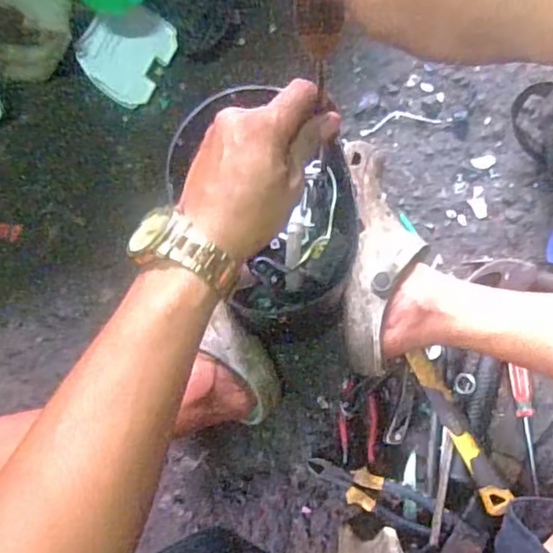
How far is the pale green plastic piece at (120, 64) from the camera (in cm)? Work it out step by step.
Opposite edges: (149, 9), (103, 94)
True size across the line of sight ≈ 12.0 cm
Apparent size = sqrt((149 - 103)^2 + (94 - 9)^2) = 97 px
Focal length ≈ 580 px
Depth = focal length * true size / apparent size = 580 * 12.0 / 97 = 71.8 cm
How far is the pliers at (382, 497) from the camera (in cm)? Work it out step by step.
Opposite edges: (308, 466), (453, 529)
True size across the line of sight ≈ 19.8 cm
Apparent size = sqrt((453 - 308)^2 + (529 - 466)^2) = 158 px
Depth = focal length * true size / apparent size = 580 * 19.8 / 158 = 72.7 cm
